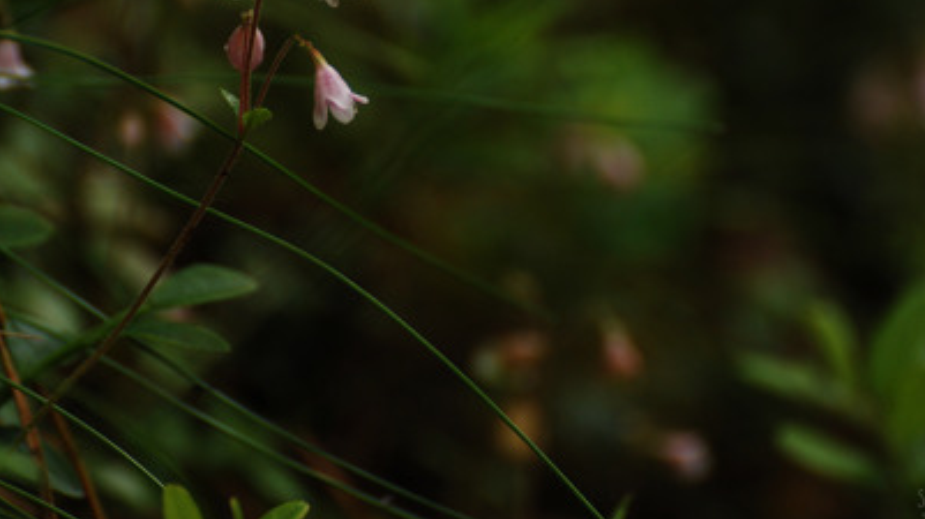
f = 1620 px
How far does the oval green leaf at (201, 287) lie from the point of view of this shot? Answer in cm.
=> 22.5 cm.
If I'm looking through this camera, how far away is the hairy flower stem at (213, 183)? Answer in cm.
=> 20.9 cm.
I'd like to know the distance between the oval green leaf at (201, 287) and the blurred green leaf at (910, 337). Answer in cm.
=> 12.7 cm.
